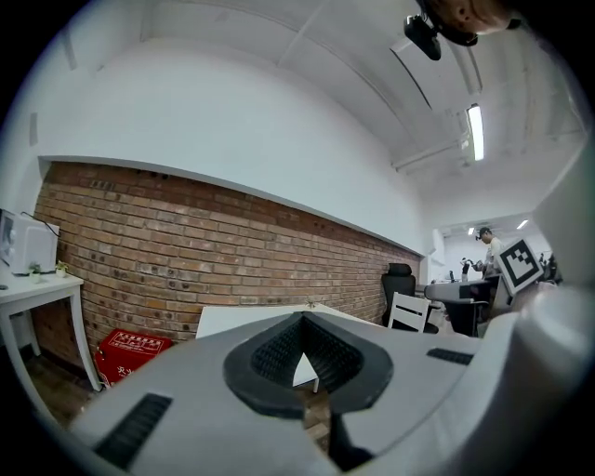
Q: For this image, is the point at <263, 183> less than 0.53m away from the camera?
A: No
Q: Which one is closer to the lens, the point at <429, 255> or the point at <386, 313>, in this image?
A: The point at <386, 313>
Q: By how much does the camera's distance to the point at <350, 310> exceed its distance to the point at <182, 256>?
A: 0.60m
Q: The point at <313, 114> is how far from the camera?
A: 1.07m
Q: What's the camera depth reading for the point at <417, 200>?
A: 2.62m
